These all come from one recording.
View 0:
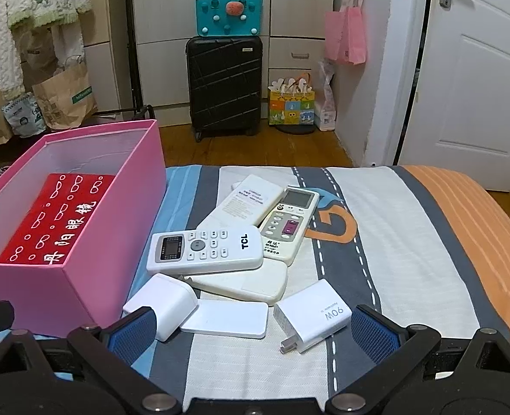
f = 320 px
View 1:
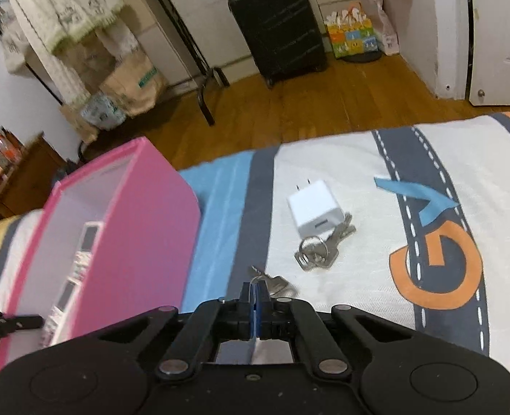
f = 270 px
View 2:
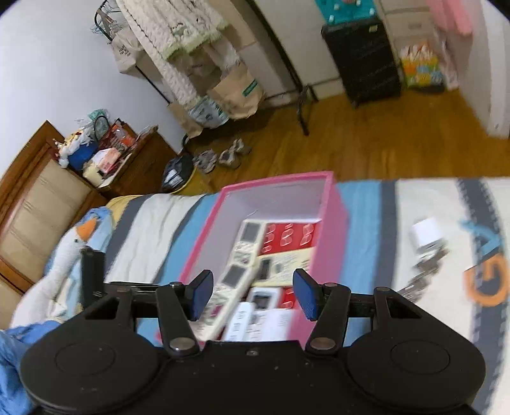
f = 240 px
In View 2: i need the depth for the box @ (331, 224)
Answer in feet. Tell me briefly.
1 ft or so.
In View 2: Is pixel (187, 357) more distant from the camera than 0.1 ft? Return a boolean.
True
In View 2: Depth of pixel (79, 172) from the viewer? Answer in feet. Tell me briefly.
3 ft, roughly.
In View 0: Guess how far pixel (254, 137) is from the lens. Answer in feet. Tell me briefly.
Looks like 5 ft.
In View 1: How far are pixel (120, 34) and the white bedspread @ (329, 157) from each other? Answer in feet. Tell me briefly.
About 5 ft apart.
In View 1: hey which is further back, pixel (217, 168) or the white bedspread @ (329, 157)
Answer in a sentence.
That would be pixel (217, 168).
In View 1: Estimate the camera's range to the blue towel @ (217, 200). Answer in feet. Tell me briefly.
Approximately 1 ft.
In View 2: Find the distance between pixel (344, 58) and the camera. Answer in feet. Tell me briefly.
Roughly 3 ft.
